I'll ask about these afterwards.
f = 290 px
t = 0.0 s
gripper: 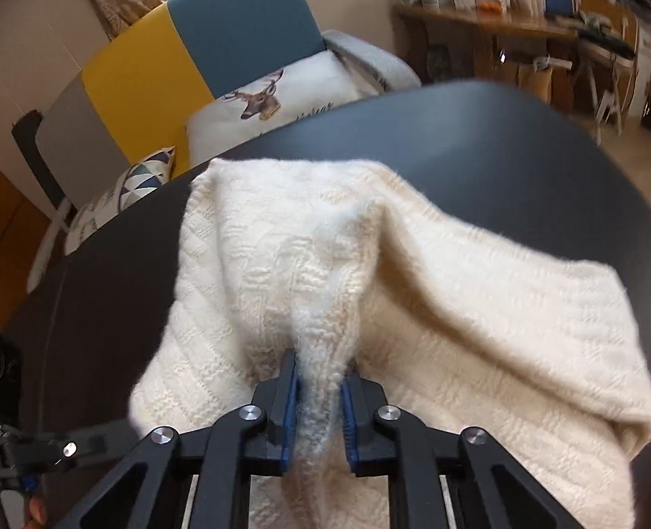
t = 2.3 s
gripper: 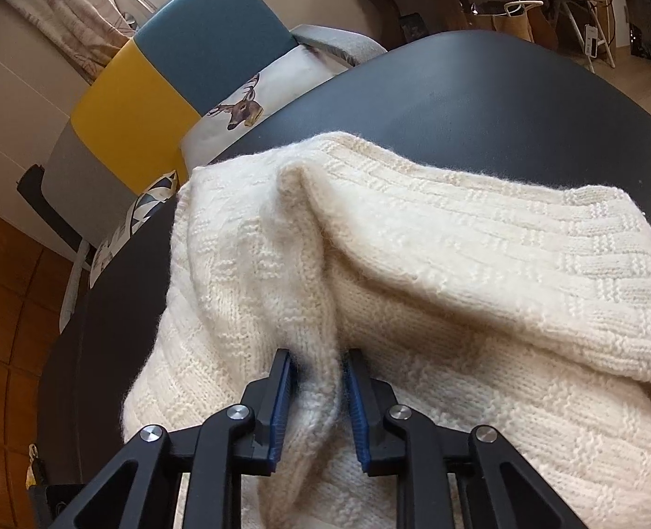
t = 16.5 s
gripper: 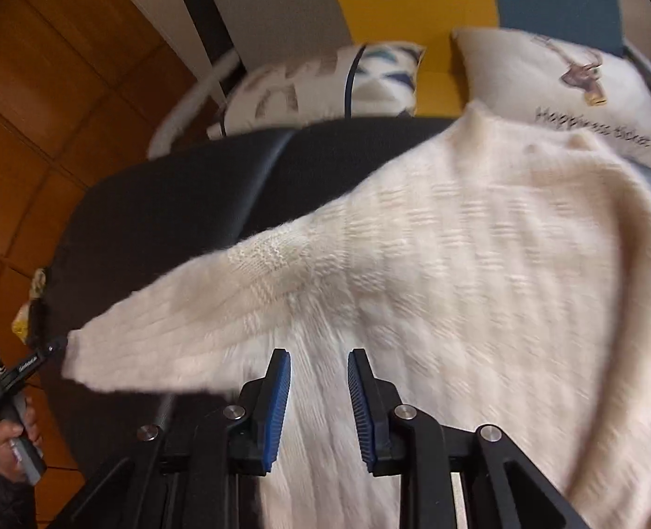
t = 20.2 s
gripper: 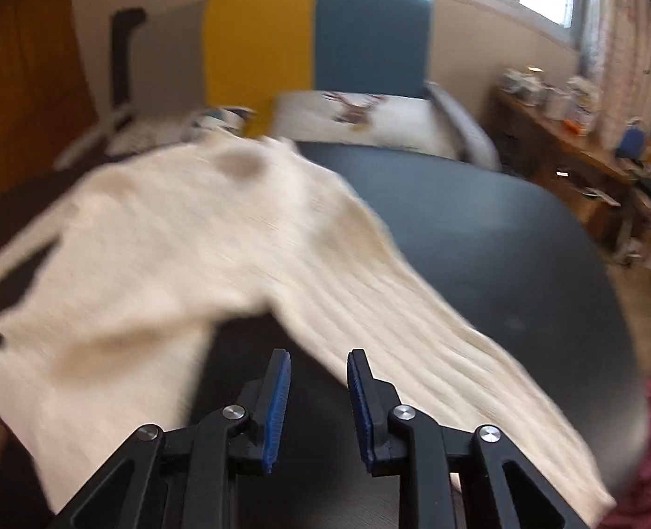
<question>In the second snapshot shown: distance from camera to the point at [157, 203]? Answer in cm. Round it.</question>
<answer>It's 65 centimetres away.</answer>
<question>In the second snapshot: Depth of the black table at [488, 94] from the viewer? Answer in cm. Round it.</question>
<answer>19 centimetres.</answer>
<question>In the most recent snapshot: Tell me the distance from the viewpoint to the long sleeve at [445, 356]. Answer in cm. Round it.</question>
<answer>Somewhere near 20 centimetres.</answer>
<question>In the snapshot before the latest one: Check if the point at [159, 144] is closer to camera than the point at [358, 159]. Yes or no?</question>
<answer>No</answer>
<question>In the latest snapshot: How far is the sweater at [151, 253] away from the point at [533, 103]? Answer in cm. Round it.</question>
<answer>I'd say 125 centimetres.</answer>
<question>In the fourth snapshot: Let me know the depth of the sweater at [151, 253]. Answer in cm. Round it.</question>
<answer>25 centimetres or so.</answer>
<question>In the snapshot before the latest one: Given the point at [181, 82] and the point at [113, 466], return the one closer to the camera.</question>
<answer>Closer: the point at [113, 466]</answer>
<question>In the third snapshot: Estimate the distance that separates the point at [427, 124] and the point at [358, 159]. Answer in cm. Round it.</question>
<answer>Roughly 8 centimetres in a straight line.</answer>
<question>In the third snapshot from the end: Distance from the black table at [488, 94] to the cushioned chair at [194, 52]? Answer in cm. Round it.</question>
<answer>They're about 82 centimetres apart.</answer>
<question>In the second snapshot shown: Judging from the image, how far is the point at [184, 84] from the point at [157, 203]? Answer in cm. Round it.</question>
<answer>Around 38 centimetres, point to point.</answer>
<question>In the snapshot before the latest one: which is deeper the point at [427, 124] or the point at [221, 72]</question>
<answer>It's the point at [221, 72].</answer>
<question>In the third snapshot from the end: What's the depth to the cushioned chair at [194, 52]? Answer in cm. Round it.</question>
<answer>Roughly 60 centimetres from the viewpoint.</answer>
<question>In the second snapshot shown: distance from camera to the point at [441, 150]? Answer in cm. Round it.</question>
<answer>The camera is 19 centimetres from the point at [441, 150].</answer>
